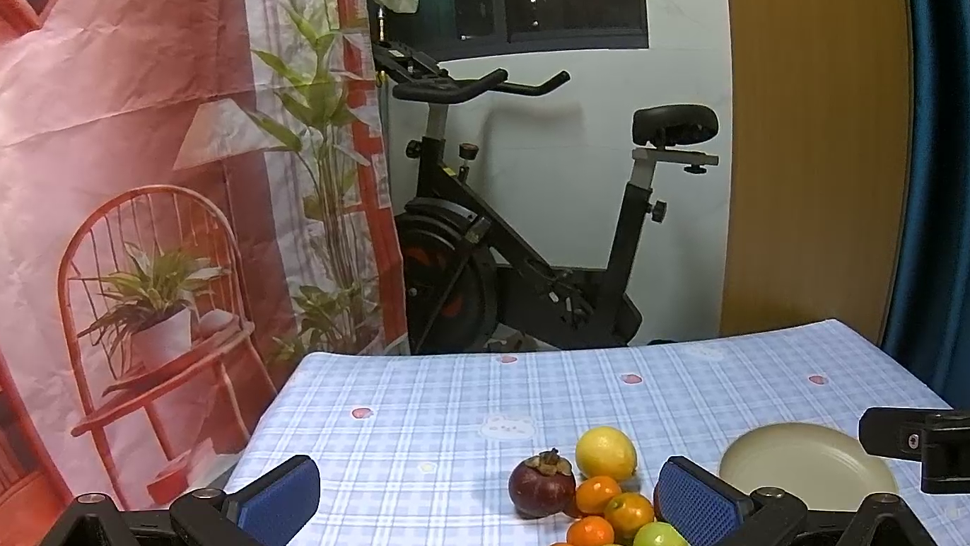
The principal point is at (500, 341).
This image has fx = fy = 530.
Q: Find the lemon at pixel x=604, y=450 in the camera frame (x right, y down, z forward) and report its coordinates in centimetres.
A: 11.3, 11.2, 49.1
